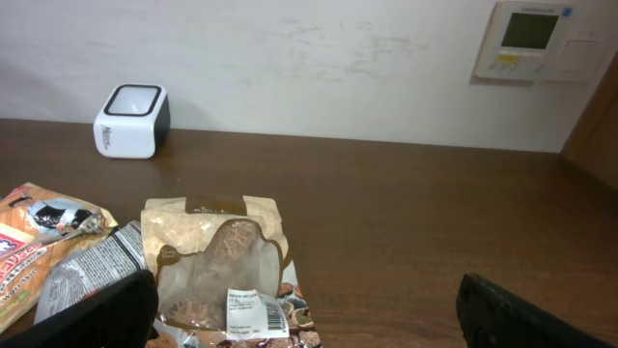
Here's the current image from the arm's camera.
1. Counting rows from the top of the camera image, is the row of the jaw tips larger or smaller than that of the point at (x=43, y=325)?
Smaller
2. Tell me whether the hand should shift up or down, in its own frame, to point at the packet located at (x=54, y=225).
Down
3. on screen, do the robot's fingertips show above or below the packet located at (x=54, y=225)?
Below
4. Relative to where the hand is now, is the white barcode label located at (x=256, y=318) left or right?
Left
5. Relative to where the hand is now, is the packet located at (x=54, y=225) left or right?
Left
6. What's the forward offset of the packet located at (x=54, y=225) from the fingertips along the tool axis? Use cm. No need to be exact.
17 cm
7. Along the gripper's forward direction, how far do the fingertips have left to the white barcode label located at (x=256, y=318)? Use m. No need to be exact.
0.10 m
